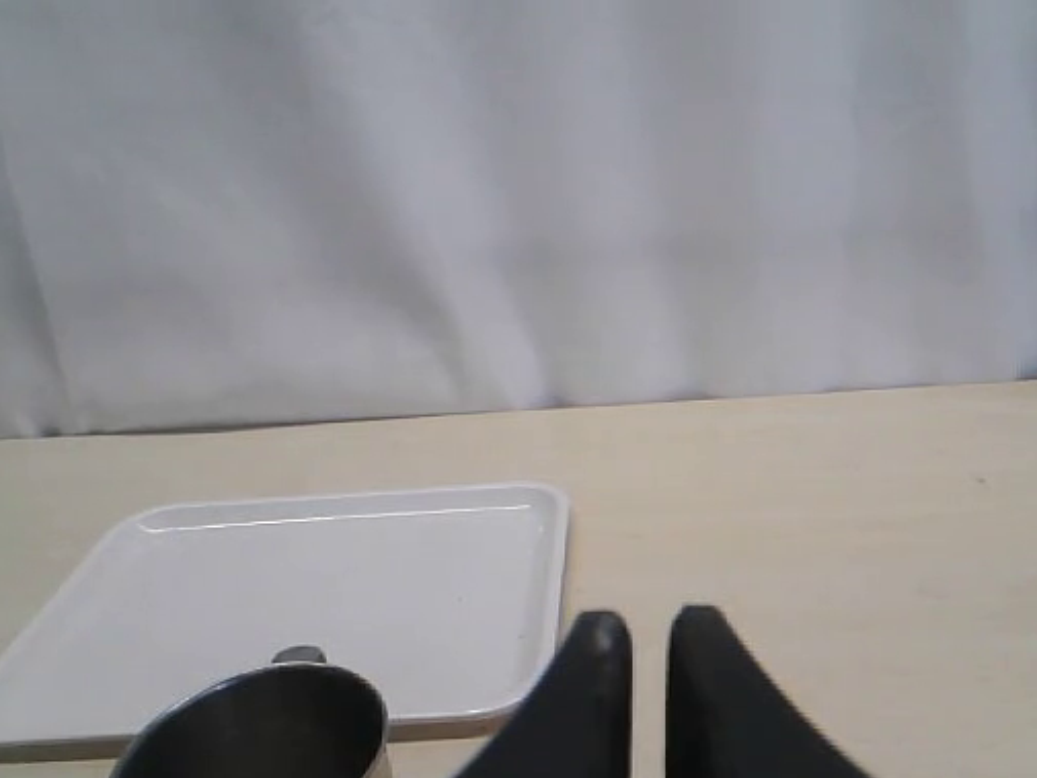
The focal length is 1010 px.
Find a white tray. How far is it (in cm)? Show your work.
Location: (426, 590)
Edge pixels: (19, 637), (558, 602)
Size in the image = √((558 - 19)² + (637 - 602)²) = 540 px
Physical size ≈ 27.5 cm
Depth = focal length · physical size / size in the image = 1010 · 27.5 / 540 = 51.4 cm
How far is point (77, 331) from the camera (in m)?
0.71
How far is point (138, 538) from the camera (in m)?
0.61
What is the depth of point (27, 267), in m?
0.69
